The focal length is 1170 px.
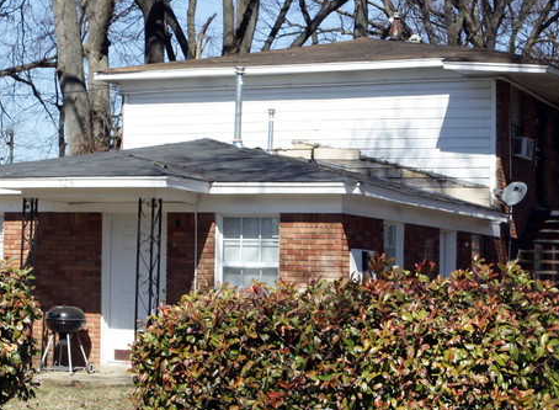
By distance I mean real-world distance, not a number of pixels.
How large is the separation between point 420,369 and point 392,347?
27 centimetres

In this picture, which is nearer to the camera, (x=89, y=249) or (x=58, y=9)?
(x=89, y=249)

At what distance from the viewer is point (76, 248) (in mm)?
17836

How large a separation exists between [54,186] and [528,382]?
969cm

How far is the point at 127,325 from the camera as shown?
1770 centimetres

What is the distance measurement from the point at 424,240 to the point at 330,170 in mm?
2699

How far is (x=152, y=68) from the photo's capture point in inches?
916

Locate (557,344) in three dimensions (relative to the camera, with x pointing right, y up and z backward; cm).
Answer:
(190, -95, -805)

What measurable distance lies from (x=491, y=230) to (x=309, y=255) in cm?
592

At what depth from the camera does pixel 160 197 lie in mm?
16537

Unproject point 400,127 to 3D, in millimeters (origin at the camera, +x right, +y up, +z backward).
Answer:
(2216, 1419, -21456)

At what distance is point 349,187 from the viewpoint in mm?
15472

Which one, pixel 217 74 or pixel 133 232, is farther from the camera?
pixel 217 74

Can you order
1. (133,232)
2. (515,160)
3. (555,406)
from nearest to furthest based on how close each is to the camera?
(555,406) < (133,232) < (515,160)

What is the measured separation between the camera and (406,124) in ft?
70.2

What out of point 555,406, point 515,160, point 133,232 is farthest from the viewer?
point 515,160

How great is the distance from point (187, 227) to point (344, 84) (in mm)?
5911

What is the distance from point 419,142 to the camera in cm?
2131

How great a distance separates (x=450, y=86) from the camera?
2114 centimetres

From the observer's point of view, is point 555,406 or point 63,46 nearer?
point 555,406

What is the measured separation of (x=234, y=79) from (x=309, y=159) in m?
3.34

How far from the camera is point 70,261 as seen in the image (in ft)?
58.6

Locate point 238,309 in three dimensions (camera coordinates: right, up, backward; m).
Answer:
(-0.31, -0.78, -8.64)
